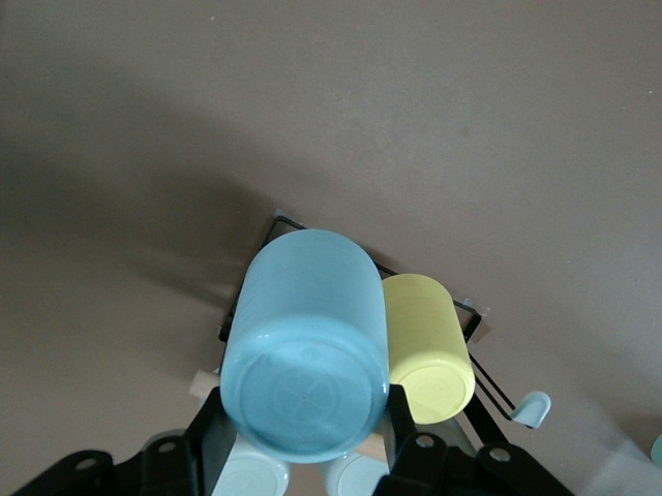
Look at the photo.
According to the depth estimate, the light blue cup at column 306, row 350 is 126mm from the camera.
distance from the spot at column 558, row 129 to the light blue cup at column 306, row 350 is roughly 352mm
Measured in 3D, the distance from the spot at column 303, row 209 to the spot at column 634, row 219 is 336mm.
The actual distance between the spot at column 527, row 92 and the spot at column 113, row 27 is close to 342mm.
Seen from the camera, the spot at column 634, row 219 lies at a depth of 404mm.
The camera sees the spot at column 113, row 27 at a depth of 300mm.
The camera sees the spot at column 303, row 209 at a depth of 361mm.
